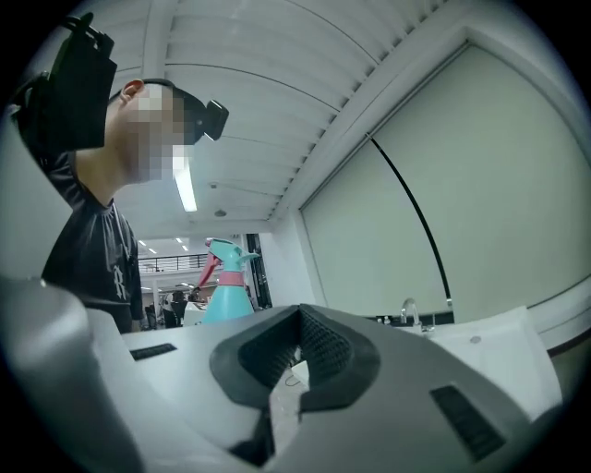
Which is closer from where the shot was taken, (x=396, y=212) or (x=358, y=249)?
(x=396, y=212)

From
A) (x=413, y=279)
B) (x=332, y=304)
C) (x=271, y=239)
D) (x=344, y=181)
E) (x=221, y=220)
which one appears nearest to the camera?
(x=413, y=279)

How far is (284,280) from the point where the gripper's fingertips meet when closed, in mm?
3284

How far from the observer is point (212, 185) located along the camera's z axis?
194.2cm

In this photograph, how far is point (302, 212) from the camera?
2.734m

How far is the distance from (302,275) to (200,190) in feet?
7.617

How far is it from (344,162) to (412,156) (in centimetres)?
87.4

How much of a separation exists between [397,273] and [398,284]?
0.115m

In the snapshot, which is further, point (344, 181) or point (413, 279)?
point (344, 181)

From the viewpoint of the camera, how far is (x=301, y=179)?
2.172 metres

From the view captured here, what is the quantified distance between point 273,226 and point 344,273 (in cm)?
222.6

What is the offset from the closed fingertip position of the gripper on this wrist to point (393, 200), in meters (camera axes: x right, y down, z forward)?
(1.008, -0.461, 1.163)

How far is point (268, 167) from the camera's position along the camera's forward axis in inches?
78.28

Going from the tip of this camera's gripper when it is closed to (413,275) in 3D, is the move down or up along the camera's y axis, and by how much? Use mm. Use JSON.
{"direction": "down", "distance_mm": 320}

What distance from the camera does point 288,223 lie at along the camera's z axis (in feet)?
9.328

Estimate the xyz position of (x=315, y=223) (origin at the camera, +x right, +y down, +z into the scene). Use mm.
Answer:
(297, -276, 2426)

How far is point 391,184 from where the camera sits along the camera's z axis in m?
1.268

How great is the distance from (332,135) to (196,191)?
87.44 inches

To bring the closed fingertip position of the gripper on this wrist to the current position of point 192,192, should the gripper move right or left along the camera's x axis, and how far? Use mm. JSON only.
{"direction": "left", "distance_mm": 1391}

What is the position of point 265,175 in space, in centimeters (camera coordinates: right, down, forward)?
(-53.6, -103.6, 211.2)

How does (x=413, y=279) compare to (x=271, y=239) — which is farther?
(x=271, y=239)

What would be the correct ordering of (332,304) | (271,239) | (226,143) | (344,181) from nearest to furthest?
(226,143) < (344,181) < (332,304) < (271,239)

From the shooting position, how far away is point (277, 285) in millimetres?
3665

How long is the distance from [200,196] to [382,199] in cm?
272.0

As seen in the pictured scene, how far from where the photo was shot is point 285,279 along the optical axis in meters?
3.177

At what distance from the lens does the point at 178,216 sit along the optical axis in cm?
229.7

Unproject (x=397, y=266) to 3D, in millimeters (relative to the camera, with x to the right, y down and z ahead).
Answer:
(1057, 296, 1291)
